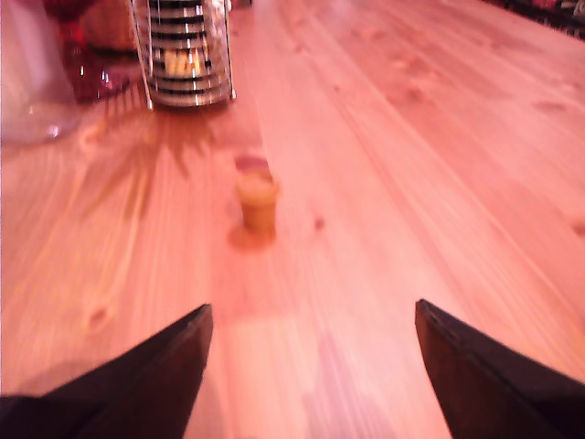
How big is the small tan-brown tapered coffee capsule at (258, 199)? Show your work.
Actual span: about 4.1 cm
Opposite edges: (258, 169), (258, 233)
Apparent span = 233 - 169 = 64 px
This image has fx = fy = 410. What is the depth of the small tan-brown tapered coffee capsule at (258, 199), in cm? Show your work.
Depth = focal length * actual span / apparent span = 410 * 4.1 / 64 = 26.3 cm
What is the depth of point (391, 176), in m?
0.316
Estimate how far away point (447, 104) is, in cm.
42.3
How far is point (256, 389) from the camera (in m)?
0.180
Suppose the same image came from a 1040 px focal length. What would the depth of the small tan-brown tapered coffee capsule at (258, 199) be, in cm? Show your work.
Depth = focal length * actual span / apparent span = 1040 * 4.1 / 64 = 66.6 cm
